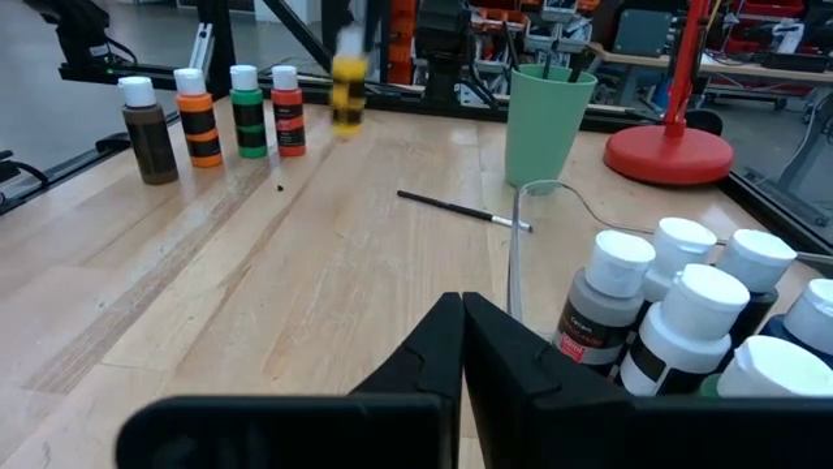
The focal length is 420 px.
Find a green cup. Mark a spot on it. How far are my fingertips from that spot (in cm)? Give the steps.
Where the fingertips would meet: pixel (459, 310), depth ≈ 10.9 cm
Green cup: pixel (548, 102), depth ≈ 41.8 cm
Ahead = object depth - fingertip depth = 41.8 - 10.9 = 30.9 cm
Right of the fingertips ≈ 11.9 cm
Down from the fingertips ≈ -15.3 cm
Total distance = sqrt(ahead^2 + right^2 + down^2) = sqrt(30.9^2 + 11.9^2 + (-15.3)^2) = 36.5 cm
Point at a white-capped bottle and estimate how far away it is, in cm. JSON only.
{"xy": [603, 304], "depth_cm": 19.9}
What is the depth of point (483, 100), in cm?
69.5
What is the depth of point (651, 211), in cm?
46.0
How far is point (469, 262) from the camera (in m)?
0.357
